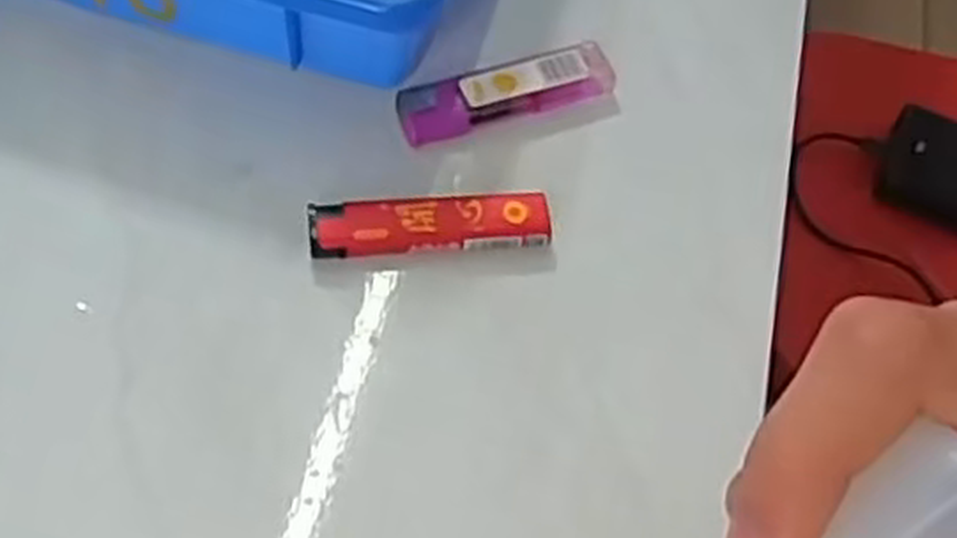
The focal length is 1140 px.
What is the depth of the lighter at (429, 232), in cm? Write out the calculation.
Endpoints: (307, 233), (551, 221)
True size ~ 8.0 cm
Size in pixels = sqrt((551 - 307)**2 + (233 - 221)**2) = 244 px
Distance = focal length * true size / size in pixels = 1140 * 8.0 / 244 = 37.4 cm
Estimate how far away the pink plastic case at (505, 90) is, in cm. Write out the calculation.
Endpoints: (398, 122), (610, 66)
True size ~ 7.9 cm
Size in pixels = sqrt((610 - 398)**2 + (122 - 66)**2) = 219 px
Distance = focal length * true size / size in pixels = 1140 * 7.9 / 219 = 41.1 cm
